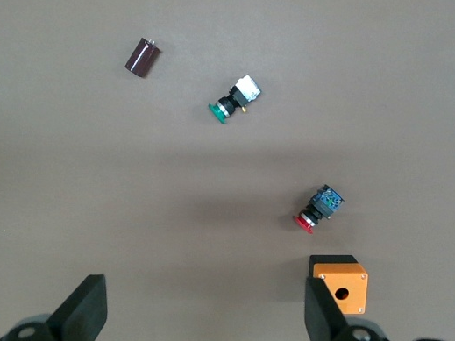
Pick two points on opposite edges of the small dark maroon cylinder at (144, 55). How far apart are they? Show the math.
True span ≈ 5.5 cm
Edges: (133, 73), (153, 41)
Apparent span = √((153 - 133)² + (73 - 41)²) = 38 px
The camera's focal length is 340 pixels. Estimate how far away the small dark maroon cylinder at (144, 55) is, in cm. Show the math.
Distance from the camera = focal length × true span / apparent span = 340 × 5.5 / 38 = 49.2 cm
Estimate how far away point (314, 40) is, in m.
0.515
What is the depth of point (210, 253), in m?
0.582
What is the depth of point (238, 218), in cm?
56.9
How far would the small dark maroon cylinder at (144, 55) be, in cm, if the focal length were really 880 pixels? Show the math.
Distance from the camera = focal length × true span / apparent span = 880 × 5.5 / 38 = 127.4 cm
